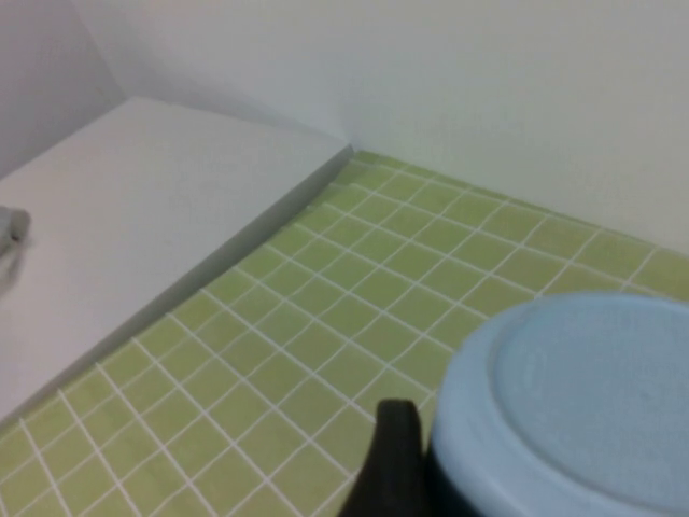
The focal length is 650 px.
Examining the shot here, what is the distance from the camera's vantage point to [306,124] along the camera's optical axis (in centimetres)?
78.7

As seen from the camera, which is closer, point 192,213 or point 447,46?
point 447,46

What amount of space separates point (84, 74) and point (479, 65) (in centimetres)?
85.2

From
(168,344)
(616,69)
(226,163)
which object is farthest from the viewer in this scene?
(226,163)

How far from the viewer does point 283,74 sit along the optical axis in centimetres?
75.2

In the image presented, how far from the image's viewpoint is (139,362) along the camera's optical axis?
597 millimetres

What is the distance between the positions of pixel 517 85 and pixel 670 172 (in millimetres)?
129

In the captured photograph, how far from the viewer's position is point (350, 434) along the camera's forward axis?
45.8 centimetres

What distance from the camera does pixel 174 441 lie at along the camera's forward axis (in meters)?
0.508

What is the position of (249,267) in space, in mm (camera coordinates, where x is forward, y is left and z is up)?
(656, 88, -1)

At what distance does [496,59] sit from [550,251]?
0.521 feet

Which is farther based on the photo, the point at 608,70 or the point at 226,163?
the point at 226,163

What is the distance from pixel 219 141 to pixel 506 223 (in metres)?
0.425

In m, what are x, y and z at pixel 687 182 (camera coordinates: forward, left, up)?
(0.462, -0.247, 0.059)

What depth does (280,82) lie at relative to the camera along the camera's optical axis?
76.7 cm

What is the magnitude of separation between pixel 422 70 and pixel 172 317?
1.080 feet

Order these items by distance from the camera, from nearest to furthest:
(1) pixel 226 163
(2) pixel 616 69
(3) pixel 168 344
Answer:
(2) pixel 616 69, (3) pixel 168 344, (1) pixel 226 163

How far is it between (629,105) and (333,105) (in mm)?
342

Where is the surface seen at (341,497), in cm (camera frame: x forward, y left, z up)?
(42.3, -0.4, -15.0)

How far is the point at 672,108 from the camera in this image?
1.413 feet

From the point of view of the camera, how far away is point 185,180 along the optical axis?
2.597 ft

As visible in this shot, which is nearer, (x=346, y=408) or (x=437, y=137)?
(x=346, y=408)

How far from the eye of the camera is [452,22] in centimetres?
51.6
